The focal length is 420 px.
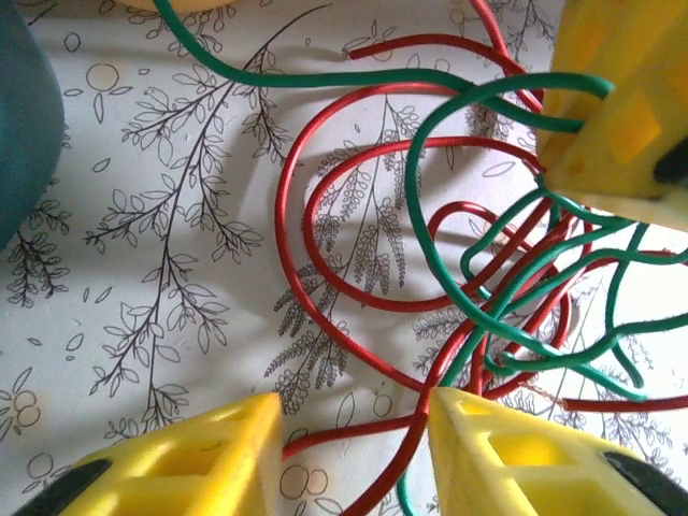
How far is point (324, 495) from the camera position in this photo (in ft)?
0.381

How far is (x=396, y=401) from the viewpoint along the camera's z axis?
125mm

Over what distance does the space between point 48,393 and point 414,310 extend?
0.335 ft

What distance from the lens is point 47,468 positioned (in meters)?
0.104

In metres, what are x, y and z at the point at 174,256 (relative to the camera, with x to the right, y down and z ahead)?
(-0.049, -0.001, 0.119)

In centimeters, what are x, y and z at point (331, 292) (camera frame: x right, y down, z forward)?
(-0.5, 1.0, 12.7)

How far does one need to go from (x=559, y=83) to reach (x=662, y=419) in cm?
12.6

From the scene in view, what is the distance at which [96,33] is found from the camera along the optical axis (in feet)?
0.413

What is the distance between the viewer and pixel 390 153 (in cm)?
13.9

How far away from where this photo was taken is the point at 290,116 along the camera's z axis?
0.439 feet

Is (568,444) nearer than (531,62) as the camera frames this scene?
Yes

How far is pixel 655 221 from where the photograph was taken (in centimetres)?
7.5

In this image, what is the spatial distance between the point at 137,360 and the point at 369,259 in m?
0.072

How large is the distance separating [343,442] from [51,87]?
129mm

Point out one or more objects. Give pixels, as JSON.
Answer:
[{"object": "red cable", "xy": [277, 215]}]

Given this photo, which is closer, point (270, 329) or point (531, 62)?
point (270, 329)

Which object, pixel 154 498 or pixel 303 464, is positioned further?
pixel 303 464

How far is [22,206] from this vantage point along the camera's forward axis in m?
0.111
